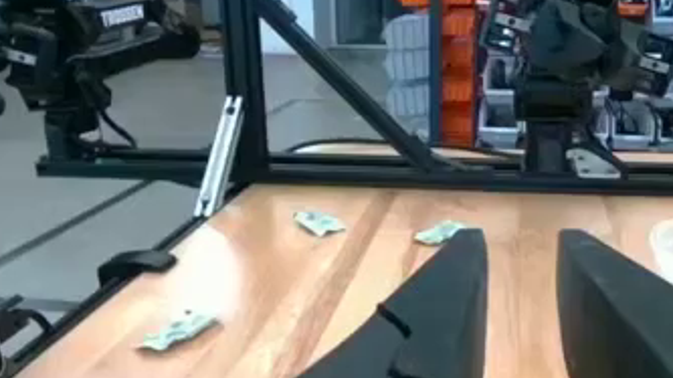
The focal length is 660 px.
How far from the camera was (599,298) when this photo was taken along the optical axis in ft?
0.257

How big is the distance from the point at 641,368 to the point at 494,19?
54.2 centimetres

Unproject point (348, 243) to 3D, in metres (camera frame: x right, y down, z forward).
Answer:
(0.014, 0.052, 0.641)

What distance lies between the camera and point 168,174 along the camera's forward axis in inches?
34.20

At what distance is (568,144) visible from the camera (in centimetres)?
73.3

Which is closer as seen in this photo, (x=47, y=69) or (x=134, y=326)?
(x=134, y=326)

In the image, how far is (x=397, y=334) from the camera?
7.0cm

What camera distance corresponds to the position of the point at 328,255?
24.38 inches

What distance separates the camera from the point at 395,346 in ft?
0.219

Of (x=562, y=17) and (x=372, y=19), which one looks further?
(x=372, y=19)

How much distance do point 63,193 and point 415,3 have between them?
2.056 meters

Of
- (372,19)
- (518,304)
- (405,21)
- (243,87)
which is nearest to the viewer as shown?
(518,304)

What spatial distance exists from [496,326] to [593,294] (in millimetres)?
414

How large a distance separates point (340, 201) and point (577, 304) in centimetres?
66.5

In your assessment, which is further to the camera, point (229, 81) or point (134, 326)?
point (229, 81)

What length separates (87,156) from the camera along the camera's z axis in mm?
896

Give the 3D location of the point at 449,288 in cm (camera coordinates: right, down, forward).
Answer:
(1.4, 1.2, 8.1)

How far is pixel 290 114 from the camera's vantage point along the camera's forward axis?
3698 mm

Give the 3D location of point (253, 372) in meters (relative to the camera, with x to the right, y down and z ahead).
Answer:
(-0.051, 0.120, 0.454)

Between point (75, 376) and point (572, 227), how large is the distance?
0.447 m

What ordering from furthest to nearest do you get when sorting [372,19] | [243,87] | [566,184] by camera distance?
[372,19] → [243,87] → [566,184]

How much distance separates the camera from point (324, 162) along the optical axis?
2.793 feet

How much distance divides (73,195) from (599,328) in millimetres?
3744
